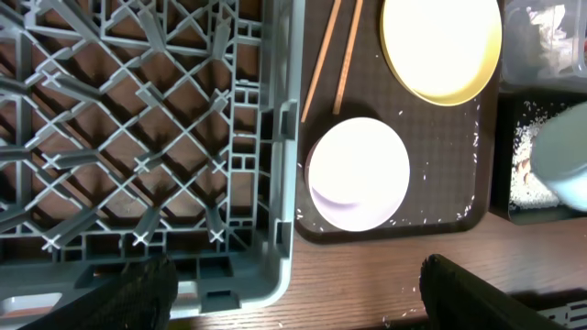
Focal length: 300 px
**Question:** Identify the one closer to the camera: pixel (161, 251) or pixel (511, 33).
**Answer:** pixel (161, 251)

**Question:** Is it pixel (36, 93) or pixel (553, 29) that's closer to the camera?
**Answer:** pixel (36, 93)

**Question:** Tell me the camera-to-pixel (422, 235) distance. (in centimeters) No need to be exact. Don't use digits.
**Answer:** thirty-nine centimetres

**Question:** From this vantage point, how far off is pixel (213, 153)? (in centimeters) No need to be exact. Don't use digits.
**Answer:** thirty-one centimetres

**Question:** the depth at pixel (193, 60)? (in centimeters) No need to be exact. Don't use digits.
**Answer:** twenty-nine centimetres

